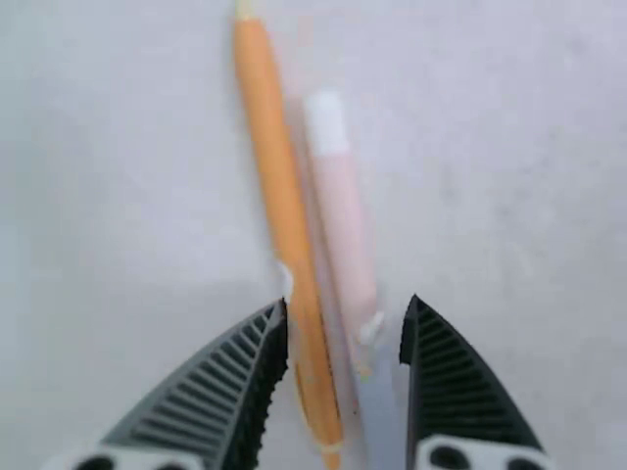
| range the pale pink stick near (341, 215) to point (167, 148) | 6 cm |
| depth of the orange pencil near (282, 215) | 13 cm |
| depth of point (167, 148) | 14 cm |
